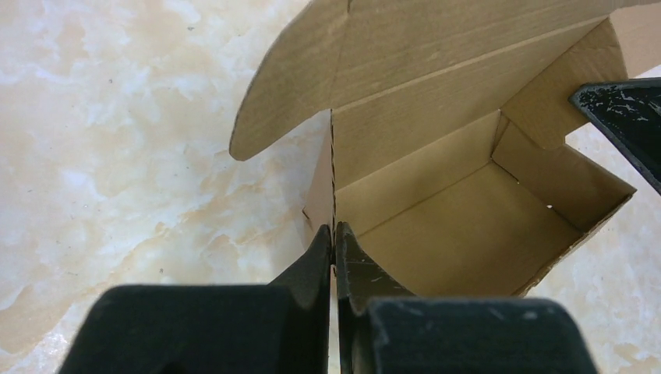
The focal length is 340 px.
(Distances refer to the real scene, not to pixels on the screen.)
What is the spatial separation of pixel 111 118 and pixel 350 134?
0.163 m

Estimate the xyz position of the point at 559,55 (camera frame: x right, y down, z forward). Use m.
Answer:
(0.126, -0.074, 0.188)

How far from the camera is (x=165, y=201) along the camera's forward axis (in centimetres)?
20.8

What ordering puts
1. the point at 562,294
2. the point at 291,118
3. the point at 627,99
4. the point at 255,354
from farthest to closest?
1. the point at 562,294
2. the point at 627,99
3. the point at 291,118
4. the point at 255,354

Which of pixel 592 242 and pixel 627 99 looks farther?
pixel 592 242

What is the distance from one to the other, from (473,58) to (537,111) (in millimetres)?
111

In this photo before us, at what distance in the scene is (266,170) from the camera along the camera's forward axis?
0.230 m

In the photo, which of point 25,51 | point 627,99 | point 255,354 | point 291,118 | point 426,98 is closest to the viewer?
point 255,354

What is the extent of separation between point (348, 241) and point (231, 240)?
117 millimetres

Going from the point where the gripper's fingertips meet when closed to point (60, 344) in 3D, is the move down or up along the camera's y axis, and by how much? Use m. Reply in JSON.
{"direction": "down", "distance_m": 0.065}

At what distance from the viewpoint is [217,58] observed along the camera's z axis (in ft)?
0.773

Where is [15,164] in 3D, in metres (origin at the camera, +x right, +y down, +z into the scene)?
(-0.181, -0.013, 0.189)

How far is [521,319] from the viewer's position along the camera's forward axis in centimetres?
3.2

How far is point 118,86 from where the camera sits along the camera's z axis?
0.213 meters

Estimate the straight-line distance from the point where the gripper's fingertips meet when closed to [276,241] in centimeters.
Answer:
8.5

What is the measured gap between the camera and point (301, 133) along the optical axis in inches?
9.56

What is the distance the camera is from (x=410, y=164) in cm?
21.9

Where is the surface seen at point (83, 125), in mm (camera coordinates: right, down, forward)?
(-154, -38, 202)

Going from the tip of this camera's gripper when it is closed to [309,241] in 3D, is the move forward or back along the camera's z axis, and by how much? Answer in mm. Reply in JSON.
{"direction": "forward", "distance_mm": 75}

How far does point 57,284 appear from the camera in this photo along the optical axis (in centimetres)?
18.3

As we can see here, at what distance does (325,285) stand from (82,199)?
0.183 metres

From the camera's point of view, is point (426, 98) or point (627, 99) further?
point (627, 99)

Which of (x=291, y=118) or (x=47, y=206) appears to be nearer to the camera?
(x=291, y=118)

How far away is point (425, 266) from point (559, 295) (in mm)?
145

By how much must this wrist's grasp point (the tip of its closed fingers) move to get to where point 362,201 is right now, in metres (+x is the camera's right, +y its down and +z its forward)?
(0.017, -0.010, 0.068)

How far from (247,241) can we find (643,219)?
1.250 ft

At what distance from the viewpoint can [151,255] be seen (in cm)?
20.0
